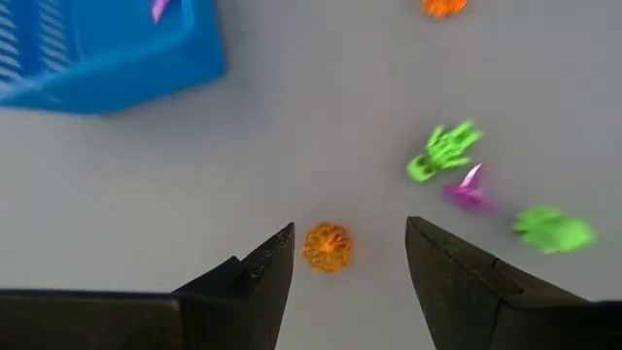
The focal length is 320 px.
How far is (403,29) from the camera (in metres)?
0.157

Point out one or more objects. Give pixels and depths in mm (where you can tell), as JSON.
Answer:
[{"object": "orange pumpkin", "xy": [327, 247], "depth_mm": 143}, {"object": "blue tray", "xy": [102, 49]}]

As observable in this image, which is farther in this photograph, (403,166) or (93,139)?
(93,139)

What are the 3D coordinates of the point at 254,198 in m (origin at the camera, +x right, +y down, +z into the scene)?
(-0.031, 0.011, 0.161)

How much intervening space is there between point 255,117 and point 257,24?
0.052 meters

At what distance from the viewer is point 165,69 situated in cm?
14.1

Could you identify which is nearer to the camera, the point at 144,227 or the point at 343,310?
the point at 343,310

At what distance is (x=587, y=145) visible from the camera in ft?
0.452

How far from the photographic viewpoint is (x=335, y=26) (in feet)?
0.536

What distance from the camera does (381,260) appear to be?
0.148 metres

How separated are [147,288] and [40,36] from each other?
0.481 feet

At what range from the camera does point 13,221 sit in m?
0.185

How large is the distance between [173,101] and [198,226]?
2.80 inches

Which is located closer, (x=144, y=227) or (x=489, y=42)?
(x=489, y=42)

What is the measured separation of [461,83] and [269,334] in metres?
0.138

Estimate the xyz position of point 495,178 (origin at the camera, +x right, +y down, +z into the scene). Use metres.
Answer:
(0.083, 0.000, 0.143)

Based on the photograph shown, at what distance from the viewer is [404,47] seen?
6.15 inches

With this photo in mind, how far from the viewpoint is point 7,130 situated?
193mm
